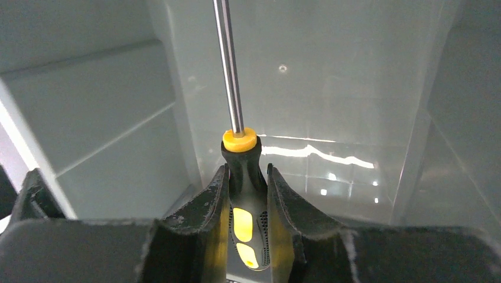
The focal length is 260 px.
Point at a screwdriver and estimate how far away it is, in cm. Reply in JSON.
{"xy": [240, 144], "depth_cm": 12.1}
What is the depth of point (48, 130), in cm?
17.2
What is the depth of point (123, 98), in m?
0.230
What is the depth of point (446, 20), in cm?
19.3
